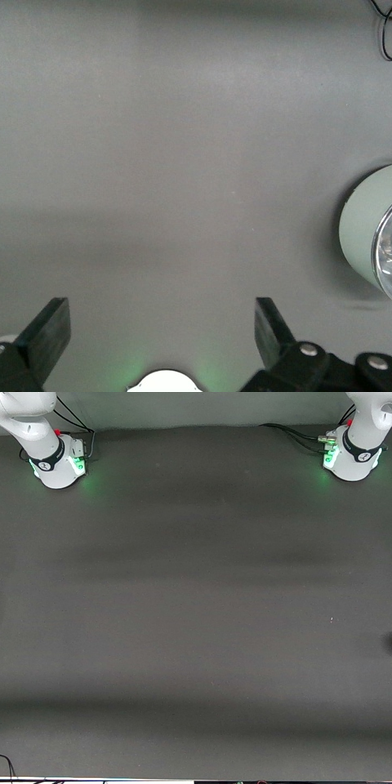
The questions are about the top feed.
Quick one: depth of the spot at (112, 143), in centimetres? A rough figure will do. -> I'd say 59 cm.
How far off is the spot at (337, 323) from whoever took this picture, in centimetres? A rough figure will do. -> It's about 69 cm away.
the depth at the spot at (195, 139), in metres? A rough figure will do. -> Maybe 0.59 m.
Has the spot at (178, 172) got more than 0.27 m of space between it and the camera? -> yes
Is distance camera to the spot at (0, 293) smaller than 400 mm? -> no
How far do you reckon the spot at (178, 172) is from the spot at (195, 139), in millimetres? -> It comes to 69 mm.
